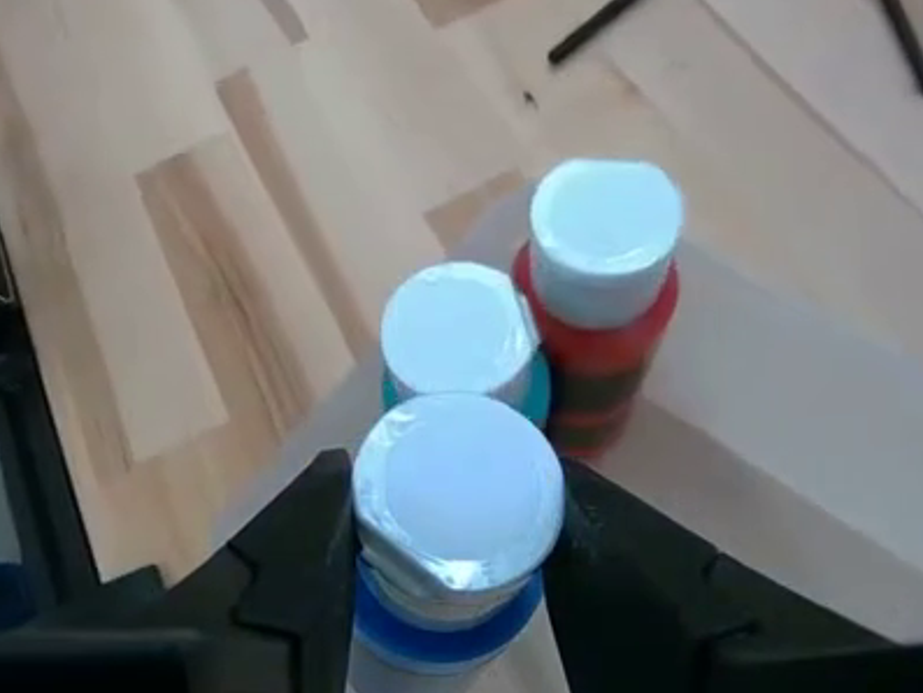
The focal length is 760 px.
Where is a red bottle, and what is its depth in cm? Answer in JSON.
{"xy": [600, 284], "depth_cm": 13.4}
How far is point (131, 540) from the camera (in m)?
0.23
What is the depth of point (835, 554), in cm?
20.0
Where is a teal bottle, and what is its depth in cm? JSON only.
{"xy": [461, 340], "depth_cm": 12.9}
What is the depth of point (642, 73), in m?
0.27
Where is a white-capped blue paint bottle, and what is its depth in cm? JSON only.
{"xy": [454, 545], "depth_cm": 8.7}
